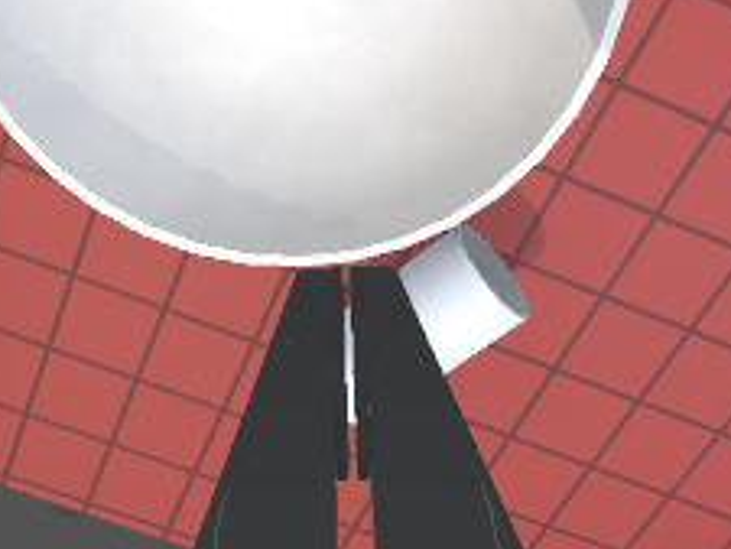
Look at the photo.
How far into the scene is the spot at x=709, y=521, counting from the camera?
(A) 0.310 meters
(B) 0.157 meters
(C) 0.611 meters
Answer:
A
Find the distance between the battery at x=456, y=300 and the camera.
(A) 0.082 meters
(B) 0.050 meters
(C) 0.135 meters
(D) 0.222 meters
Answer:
D
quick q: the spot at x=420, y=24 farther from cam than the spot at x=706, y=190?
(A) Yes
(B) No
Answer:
B
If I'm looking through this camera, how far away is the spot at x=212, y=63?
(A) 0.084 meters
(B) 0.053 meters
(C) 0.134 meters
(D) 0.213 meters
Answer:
D
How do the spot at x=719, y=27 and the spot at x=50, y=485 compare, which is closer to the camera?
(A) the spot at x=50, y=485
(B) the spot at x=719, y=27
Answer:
B
